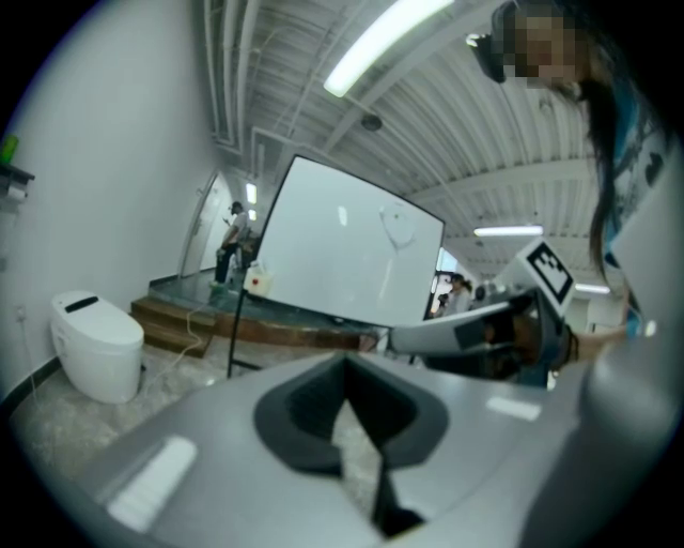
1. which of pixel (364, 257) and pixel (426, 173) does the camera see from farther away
Pixel (426, 173).
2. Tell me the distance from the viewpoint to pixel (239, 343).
165 cm.
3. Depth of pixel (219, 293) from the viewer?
223 cm.
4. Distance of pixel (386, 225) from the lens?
101 cm.
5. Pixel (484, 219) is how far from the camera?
242 cm.
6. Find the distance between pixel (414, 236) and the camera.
106 cm.
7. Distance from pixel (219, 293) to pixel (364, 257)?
251 cm.
